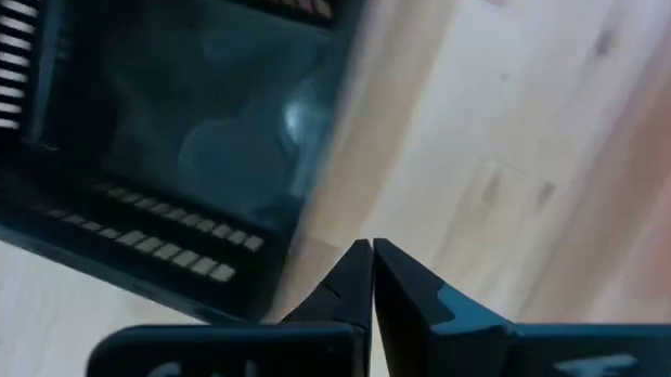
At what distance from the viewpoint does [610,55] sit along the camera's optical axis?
6.70 inches

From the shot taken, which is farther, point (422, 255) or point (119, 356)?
point (422, 255)

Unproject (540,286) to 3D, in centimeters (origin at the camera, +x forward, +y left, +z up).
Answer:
(18.6, -11.0, -5.3)

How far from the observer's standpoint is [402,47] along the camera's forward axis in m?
0.18

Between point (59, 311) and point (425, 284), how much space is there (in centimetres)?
19.8

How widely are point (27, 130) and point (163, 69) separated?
0.08 metres

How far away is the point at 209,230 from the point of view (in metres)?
0.17

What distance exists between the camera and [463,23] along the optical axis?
0.18m

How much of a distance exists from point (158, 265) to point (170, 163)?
2.48 inches

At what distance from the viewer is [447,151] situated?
7.33 inches

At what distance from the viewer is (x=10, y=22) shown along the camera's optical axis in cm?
16.8

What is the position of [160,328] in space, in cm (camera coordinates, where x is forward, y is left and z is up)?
(3.6, 1.8, -1.5)

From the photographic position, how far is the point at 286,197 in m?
0.18

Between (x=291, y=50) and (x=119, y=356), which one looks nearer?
(x=119, y=356)

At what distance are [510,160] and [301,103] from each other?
0.366 feet

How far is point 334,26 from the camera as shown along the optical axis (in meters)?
0.17

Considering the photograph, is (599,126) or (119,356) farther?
(599,126)

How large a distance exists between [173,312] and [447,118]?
6.66 inches

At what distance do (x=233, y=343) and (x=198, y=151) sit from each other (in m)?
0.16

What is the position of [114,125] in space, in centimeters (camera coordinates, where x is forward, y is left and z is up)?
(17.9, 11.3, 3.2)

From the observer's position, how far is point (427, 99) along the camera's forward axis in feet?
0.61
